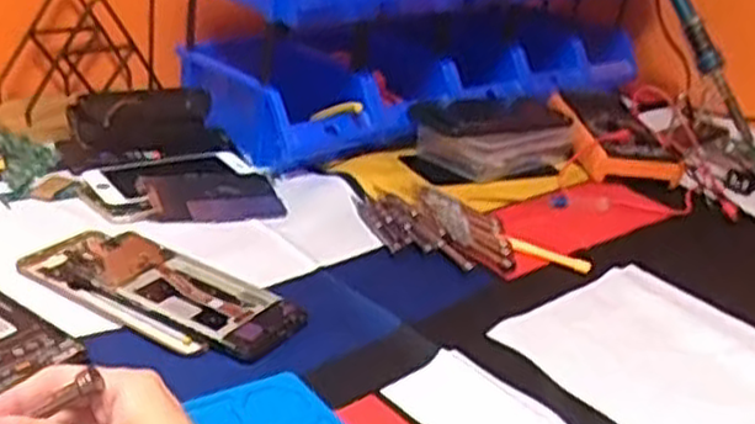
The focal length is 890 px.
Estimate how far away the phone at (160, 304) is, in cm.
57.1
